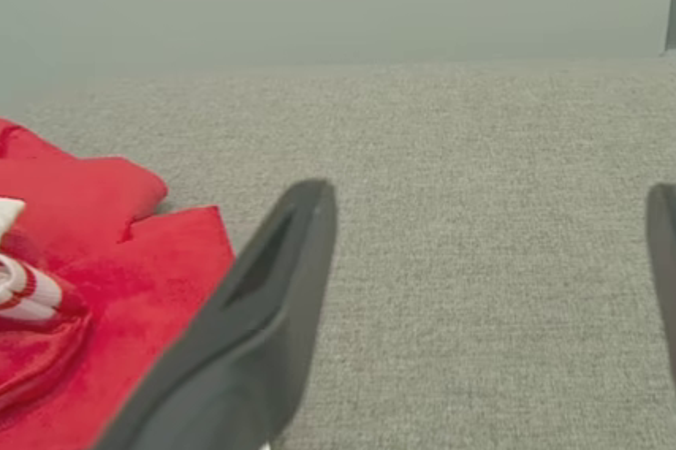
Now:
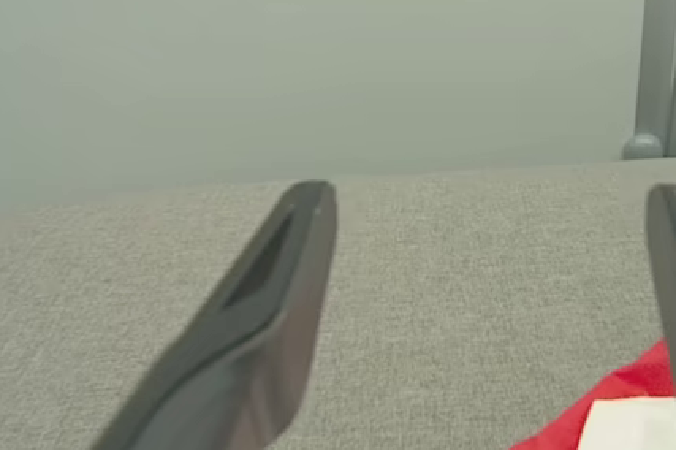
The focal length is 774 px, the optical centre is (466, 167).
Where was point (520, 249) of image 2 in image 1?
[545, 118]
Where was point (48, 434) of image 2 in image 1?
hidden
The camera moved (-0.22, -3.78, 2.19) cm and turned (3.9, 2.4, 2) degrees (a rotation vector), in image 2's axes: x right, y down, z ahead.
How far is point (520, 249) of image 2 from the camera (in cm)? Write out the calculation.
Match in image 1: (545, 118)
Lens distortion: small
With the camera's turn undone = (545, 118) rotated by (-3.9, -2.4, -2) degrees = (511, 169)
Shift in y = 169 - 249 = -80 px
Pixels from centre = 169 - 167 = 2 px
Depth = (focal length * move down - pixels from centre * move ahead) / shift = (774 * (-3.78) - 2 * 2.19) / (-80) = (-2925.72 - 4.38) / (-80) = -2930.1 / (-80) = 36.6 cm
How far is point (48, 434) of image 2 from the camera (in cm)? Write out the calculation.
Match in image 1: hidden, so can't triangulate
Estimated depth ~ 27.6 cm
